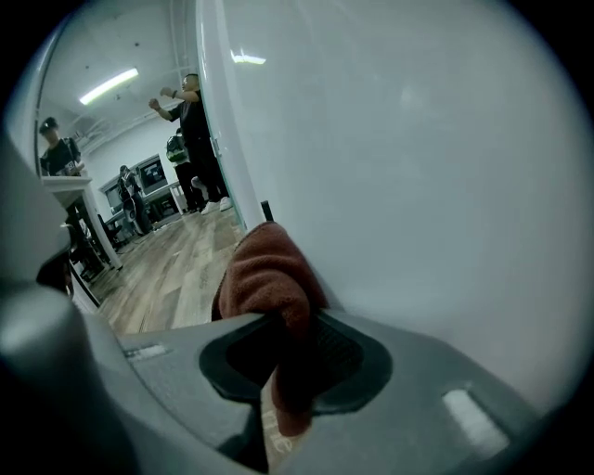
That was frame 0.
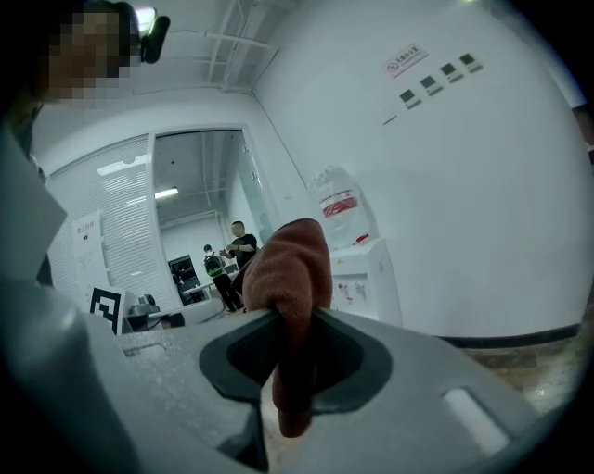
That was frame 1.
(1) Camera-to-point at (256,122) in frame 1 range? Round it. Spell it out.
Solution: one hundred twenty-eight centimetres
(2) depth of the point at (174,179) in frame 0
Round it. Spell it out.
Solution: two hundred seventy-four centimetres
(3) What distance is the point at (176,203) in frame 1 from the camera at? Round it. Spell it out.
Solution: three hundred thirty centimetres
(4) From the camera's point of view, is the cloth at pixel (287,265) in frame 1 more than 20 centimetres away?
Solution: no
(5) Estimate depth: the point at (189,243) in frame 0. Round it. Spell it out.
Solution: sixty-nine centimetres
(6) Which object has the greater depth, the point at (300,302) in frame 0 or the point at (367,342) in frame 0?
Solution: the point at (300,302) in frame 0
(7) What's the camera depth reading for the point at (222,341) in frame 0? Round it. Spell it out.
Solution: five centimetres
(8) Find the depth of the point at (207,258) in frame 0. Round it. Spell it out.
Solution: forty-six centimetres
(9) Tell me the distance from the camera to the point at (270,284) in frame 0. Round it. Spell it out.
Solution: nine centimetres
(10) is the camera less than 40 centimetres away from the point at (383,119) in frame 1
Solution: no
